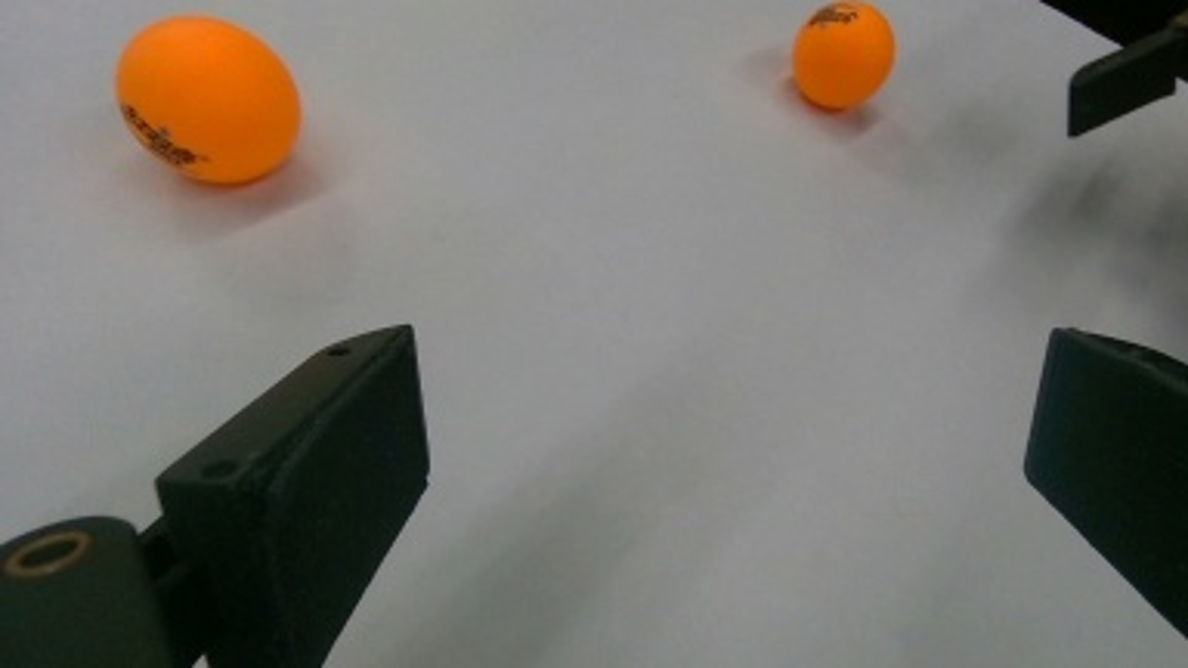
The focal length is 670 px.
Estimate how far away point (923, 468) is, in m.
0.19
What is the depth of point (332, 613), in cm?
7.2
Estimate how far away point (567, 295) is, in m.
0.19
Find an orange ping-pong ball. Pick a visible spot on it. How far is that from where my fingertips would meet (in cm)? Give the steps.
Where the fingertips would meet: at (715, 358), depth ≈ 11.2 cm
Orange ping-pong ball: at (202, 85), depth ≈ 15.8 cm
Ahead = object depth - fingertip depth = 15.8 - 11.2 = 4.6 cm
Right of the fingertips ≈ -11.8 cm
Down from the fingertips ≈ -6.4 cm
Distance = √(ahead² + right² + down²) = √(4.6² + (-11.8)² + (-6.4)²) = 14.2 cm
